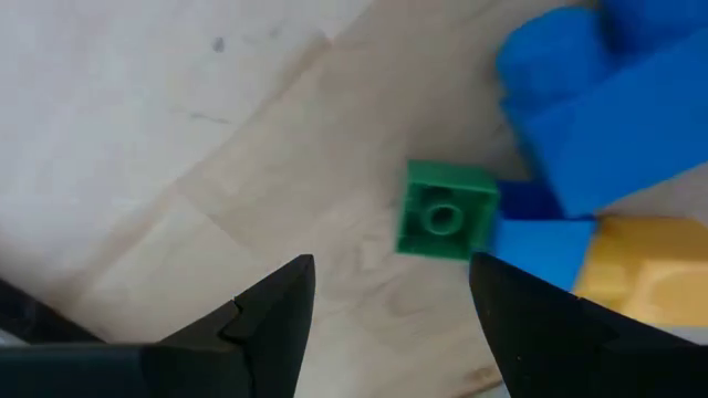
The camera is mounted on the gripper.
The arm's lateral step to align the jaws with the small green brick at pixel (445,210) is 22 millimetres to the right.
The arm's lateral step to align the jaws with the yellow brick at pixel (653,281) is 91 millimetres to the right.
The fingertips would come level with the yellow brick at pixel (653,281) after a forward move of 8 millimetres.
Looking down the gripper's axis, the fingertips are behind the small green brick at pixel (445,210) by 26 millimetres.
